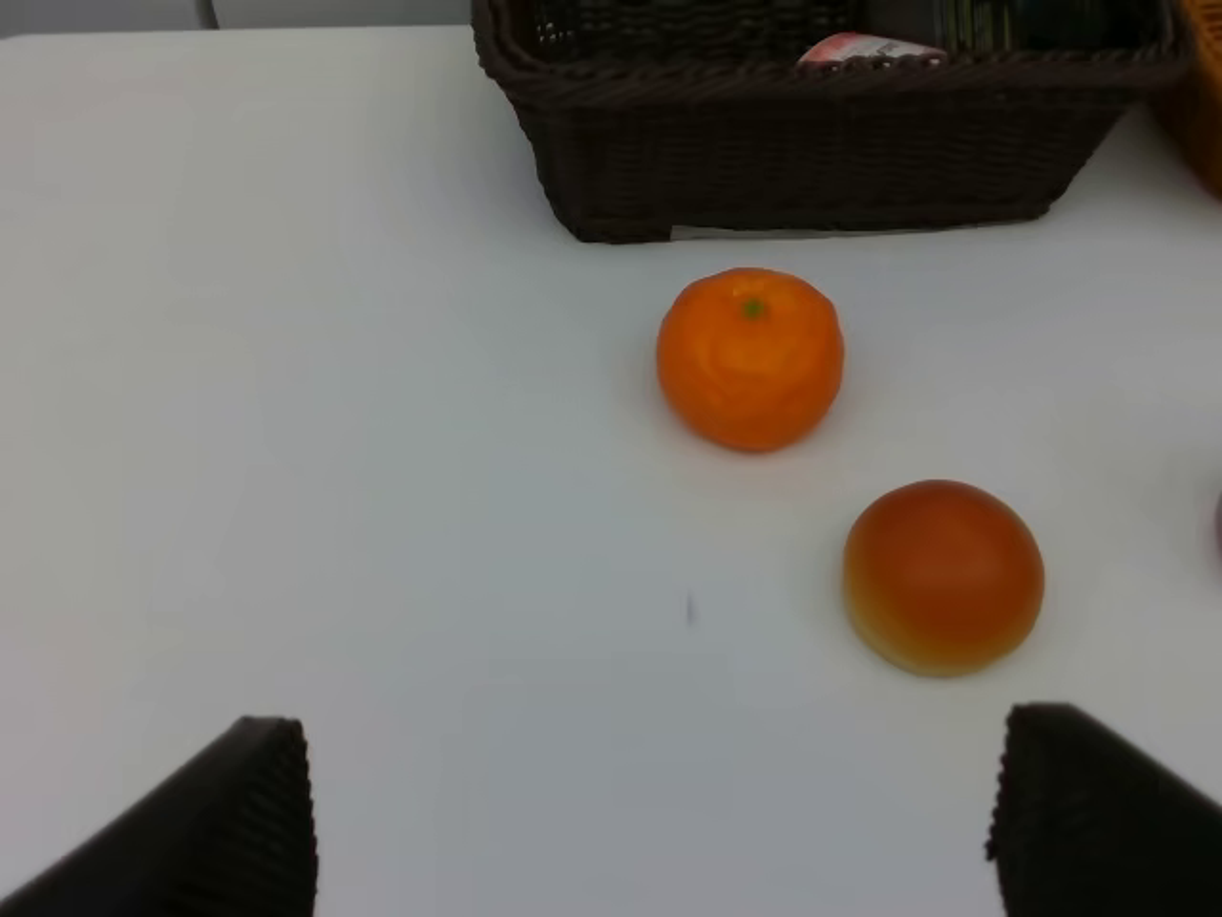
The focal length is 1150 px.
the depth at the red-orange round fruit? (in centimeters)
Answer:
35.6
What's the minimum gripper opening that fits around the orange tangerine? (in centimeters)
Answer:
6.8
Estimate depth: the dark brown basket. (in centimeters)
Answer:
46.8
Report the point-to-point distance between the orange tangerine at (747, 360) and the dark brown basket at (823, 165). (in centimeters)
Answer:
10.7
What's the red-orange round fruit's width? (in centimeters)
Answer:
6.1
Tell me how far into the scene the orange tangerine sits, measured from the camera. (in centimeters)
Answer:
41.2
